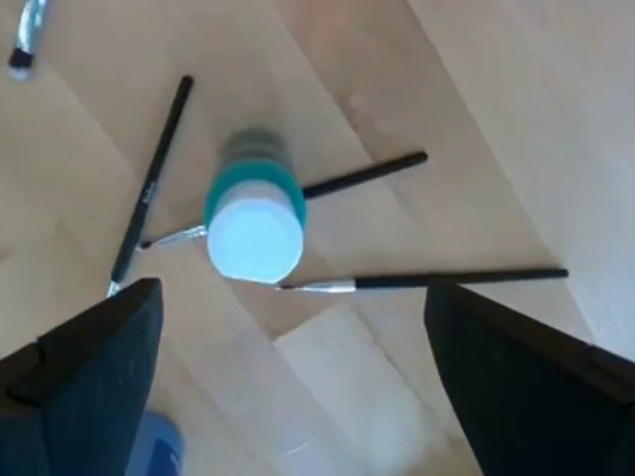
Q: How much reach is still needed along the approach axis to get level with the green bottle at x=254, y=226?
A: around 3.5 cm
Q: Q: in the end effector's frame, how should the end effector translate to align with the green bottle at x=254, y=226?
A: left by 1.0 cm; up by 0.3 cm
